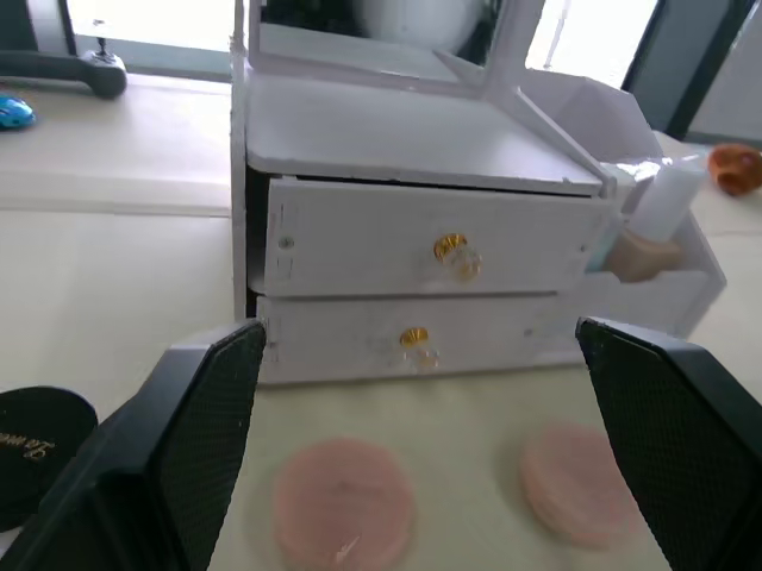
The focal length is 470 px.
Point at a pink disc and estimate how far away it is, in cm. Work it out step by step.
Location: (345, 510)
Edges: (274, 504), (413, 504)
Size in the image = 413 − 274 = 139 px
Actual size ≈ 5.5 cm
Distance from the camera = focal length × actual size / size in the image = 470 × 5.5 / 139 = 18.6 cm
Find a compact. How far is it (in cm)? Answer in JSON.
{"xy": [45, 421], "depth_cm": 17.0}
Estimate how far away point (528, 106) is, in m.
0.26
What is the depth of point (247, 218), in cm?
17.8
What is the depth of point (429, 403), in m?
0.24
